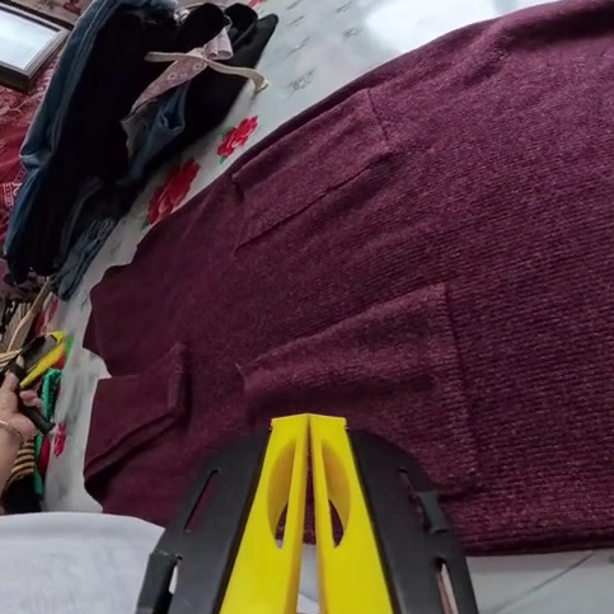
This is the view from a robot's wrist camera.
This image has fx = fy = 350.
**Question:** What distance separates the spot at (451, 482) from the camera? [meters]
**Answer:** 0.180 meters or so.

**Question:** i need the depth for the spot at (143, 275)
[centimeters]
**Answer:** Around 53.3 centimeters.

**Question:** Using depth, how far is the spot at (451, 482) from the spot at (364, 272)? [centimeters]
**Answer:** That's roughly 17.2 centimeters.

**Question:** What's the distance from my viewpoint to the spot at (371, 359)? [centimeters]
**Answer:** Roughly 25.0 centimeters.

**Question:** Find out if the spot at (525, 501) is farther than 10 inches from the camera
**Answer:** no

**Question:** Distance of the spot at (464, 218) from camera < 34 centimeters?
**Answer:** yes

